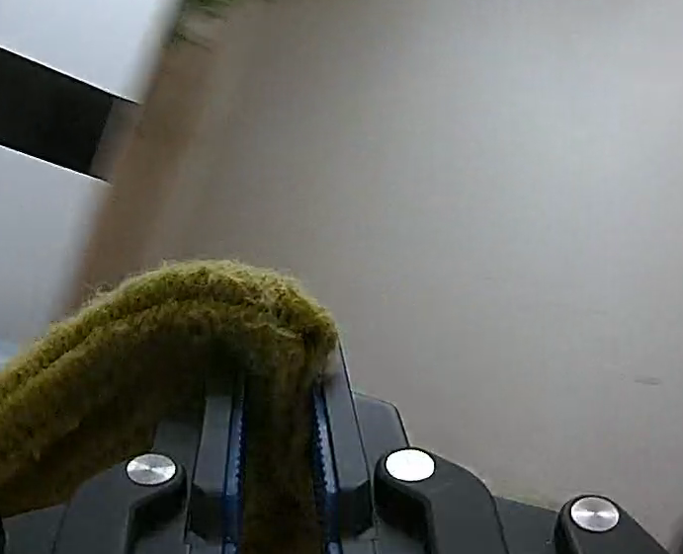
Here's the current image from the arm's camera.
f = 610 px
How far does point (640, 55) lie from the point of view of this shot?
About 183.8 centimeters.

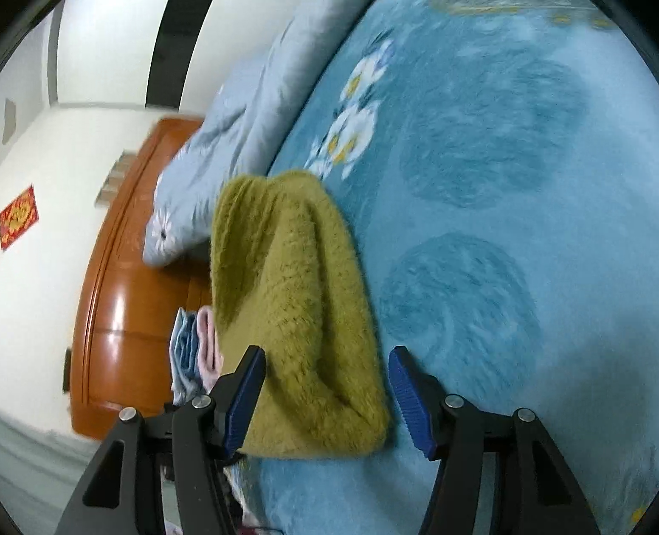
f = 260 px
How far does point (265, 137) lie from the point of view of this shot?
About 45.6 centimeters.

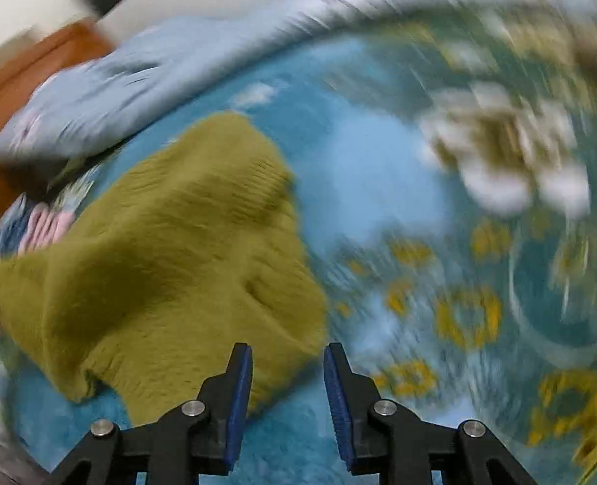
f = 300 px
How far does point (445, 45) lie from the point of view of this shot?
About 31.9 centimeters.

